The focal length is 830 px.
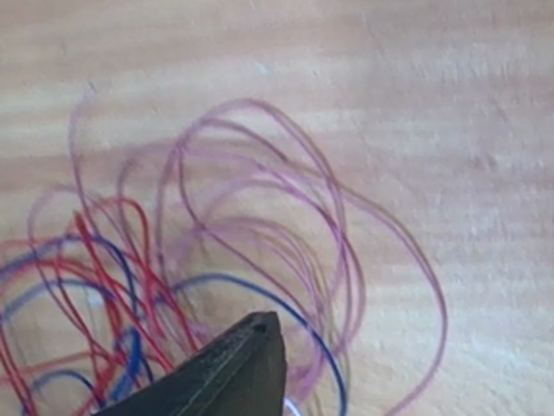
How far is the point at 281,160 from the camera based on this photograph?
28.9 cm

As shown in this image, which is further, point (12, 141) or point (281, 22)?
point (12, 141)

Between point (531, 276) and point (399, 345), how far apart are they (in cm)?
5.6

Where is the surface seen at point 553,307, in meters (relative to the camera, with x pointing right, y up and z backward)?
(0.088, -0.031, -0.252)

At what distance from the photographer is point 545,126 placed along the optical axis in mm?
239

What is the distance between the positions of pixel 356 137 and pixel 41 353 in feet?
0.61

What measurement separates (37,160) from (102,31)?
64 mm

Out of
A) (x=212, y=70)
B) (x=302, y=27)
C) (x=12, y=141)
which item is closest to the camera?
(x=302, y=27)

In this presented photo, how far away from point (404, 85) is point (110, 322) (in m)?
0.16

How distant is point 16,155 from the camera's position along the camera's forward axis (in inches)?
13.86

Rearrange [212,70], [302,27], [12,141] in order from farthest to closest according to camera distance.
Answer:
[12,141] > [212,70] > [302,27]

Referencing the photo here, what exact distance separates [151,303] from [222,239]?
0.154ft

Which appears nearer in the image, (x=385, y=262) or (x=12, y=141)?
(x=385, y=262)

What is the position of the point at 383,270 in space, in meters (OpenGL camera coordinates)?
(0.037, -0.021, -0.280)

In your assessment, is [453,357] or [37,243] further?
[37,243]

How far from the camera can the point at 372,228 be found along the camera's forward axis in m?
0.28

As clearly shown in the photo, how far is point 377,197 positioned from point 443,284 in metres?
0.04

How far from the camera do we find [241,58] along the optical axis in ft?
0.94

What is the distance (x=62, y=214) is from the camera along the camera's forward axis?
13.70 inches

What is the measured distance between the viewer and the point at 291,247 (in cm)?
29.7

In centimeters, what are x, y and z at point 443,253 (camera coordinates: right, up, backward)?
(5.5, -1.5, -26.7)

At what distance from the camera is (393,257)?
27.7 cm

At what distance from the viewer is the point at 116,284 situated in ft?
1.13
